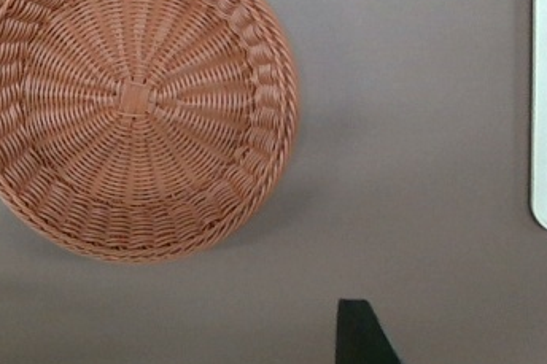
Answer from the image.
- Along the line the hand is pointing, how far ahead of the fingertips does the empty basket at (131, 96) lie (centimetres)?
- Roughly 42.7 centimetres
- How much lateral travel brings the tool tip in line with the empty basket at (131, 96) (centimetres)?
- 5.6 centimetres to the left
